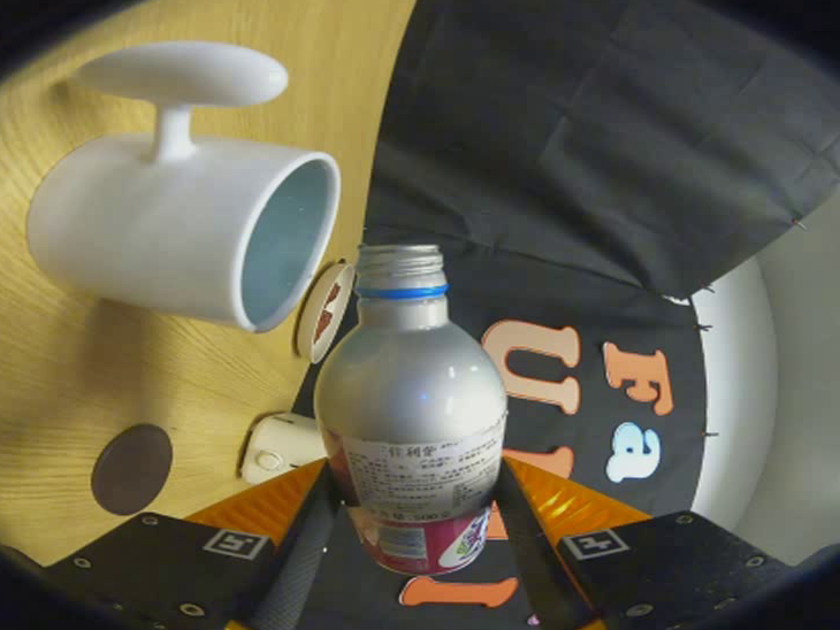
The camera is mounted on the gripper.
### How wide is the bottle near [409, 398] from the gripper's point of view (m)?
0.059 m

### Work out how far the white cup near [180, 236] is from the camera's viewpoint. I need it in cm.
7.5 cm

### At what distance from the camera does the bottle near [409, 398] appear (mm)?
101 mm

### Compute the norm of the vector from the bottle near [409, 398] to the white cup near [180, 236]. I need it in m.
0.076 m

